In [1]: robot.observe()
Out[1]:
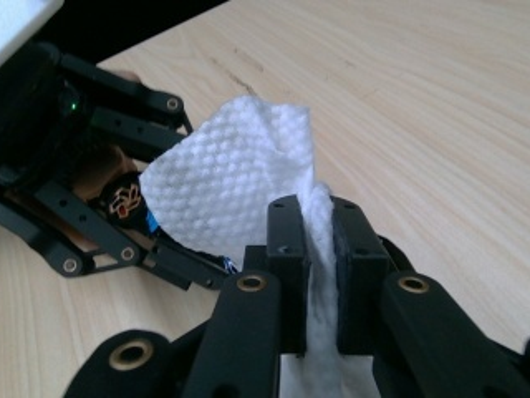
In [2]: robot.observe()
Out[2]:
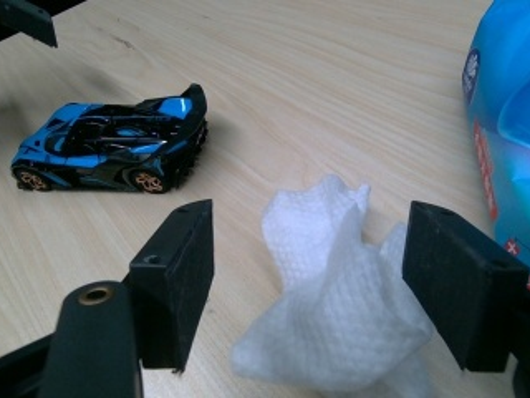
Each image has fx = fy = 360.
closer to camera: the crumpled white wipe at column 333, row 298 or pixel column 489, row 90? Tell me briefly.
The crumpled white wipe at column 333, row 298 is closest.
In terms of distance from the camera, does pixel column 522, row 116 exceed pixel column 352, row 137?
no
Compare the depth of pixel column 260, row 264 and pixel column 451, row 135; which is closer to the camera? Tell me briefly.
Should be pixel column 260, row 264.
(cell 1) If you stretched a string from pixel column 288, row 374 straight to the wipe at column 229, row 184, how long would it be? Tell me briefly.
Somewhere around 6 cm.
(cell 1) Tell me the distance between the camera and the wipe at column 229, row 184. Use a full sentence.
The camera is 11 cm from the wipe at column 229, row 184.
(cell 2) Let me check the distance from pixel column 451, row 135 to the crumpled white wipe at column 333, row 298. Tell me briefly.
About 15 cm apart.
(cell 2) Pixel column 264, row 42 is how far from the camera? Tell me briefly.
32 cm or so.
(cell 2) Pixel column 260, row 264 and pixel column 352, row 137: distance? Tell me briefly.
They're about 10 cm apart.
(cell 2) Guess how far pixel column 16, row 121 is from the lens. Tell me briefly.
32 cm.
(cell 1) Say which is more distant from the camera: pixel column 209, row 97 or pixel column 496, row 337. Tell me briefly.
Pixel column 209, row 97 sits farther back.
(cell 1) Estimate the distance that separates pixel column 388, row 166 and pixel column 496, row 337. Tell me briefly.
The distance is about 11 cm.
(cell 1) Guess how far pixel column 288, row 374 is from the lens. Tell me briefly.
About 8 cm.
